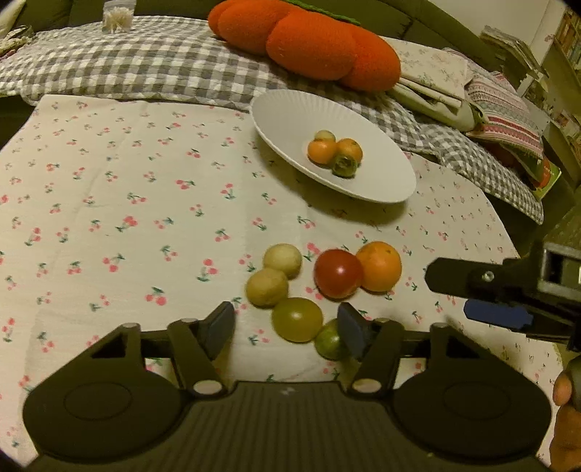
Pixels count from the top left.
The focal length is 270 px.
Query: Can you tell me which is farther away, the cherry-print tablecloth at pixel (x=127, y=217) or point (x=469, y=153)?
Result: point (x=469, y=153)
Query: Find the distance between the red tomato and the camera. Answer in inches. Leave out the unit.
Result: 7.2
Query: distance from camera to point (x=130, y=378) in inches? Leave out the unit.
Result: 2.2
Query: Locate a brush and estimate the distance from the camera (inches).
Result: not found
Query: Work out how far point (x=427, y=58) is from the camera's viewpoint. Answer in inches. Leave out the unit.
Result: 19.9
Query: Locate a light green fruit with one point.
Result: (x=297, y=320)
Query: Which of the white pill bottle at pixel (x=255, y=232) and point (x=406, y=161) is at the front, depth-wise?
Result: not in the image
